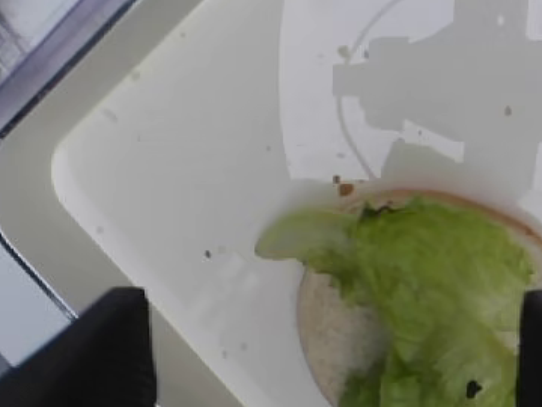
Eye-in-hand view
The point at 434,332 appears at a camera distance of 21.8 cm.
The camera sees the point at 202,189 at a depth of 26.0 cm.
The photo places the point at 366,342 at a depth of 24.4 cm.
Depth-wise, of the point at 50,362 and the point at 211,225, the nearer is the point at 50,362.
Relative to the camera, the point at 103,77 sits at a depth of 24.8 cm.
Straight-line distance, the point at 366,342 to the point at 103,77: 12.3 cm.
The camera is separated from the point at 350,85 by 23.3 cm.
